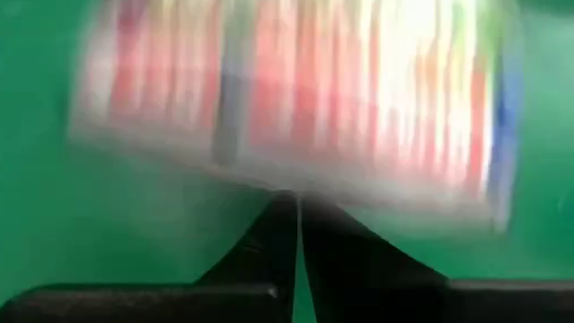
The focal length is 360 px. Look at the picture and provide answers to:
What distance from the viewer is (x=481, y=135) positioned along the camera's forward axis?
0.137 metres

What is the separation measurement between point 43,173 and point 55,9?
6.1cm

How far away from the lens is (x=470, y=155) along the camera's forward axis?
13.6cm

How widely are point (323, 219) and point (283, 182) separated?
4.7 centimetres

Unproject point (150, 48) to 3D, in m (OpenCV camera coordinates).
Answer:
(-0.050, -0.042, 0.129)

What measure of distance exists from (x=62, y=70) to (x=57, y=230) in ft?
0.188

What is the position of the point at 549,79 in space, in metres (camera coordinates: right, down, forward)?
(0.102, -0.032, 0.142)

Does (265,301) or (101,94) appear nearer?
(265,301)

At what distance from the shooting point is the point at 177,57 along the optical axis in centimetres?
13.0

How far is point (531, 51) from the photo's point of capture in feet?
0.470

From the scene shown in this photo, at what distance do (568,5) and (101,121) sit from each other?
0.618 feet

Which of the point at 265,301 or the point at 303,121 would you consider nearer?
the point at 265,301

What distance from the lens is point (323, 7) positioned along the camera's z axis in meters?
0.136

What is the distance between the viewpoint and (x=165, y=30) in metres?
0.130

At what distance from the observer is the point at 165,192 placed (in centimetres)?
12.4

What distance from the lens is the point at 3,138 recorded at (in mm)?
121

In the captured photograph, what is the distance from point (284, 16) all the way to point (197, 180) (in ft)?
0.226

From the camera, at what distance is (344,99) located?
5.28 inches

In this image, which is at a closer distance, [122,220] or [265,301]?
[265,301]

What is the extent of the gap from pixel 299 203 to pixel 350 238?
2.4cm

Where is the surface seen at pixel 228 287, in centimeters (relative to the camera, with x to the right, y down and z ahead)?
(-0.6, 1.2, 3.5)
